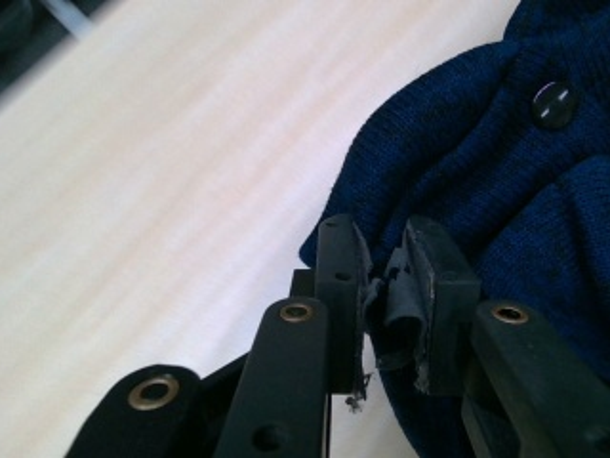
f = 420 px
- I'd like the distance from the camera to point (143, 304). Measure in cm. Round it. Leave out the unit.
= 21
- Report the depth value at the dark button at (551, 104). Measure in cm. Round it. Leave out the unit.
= 9
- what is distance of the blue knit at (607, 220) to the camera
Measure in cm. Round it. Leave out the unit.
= 8
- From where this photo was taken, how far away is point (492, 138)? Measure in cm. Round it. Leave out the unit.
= 9
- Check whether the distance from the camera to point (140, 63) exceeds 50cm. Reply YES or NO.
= NO.
